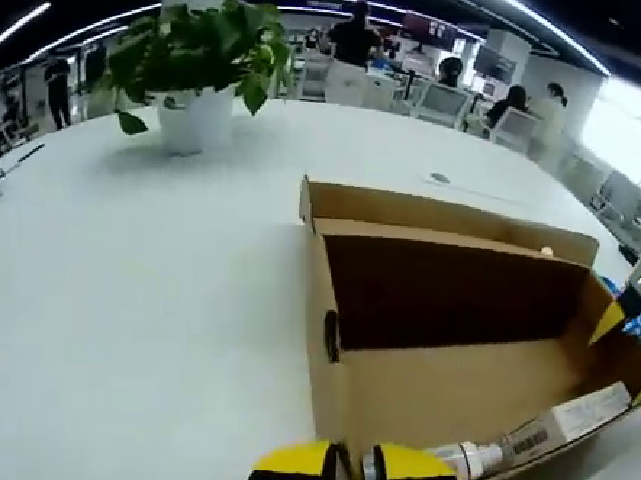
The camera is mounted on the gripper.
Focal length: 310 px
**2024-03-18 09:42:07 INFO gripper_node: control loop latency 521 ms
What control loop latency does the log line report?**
The log line reports a control loop latency of 521 ms.

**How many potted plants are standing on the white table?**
There is one potted plant on the table.

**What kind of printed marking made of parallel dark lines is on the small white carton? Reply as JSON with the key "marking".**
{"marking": "barcode"}

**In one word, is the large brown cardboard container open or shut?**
Open

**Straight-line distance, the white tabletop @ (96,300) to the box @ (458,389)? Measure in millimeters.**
about 339 mm

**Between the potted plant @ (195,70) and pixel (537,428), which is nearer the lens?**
pixel (537,428)

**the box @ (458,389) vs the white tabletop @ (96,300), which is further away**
the white tabletop

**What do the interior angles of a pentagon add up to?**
The interior angles of a pentagon add up to 540 degrees.

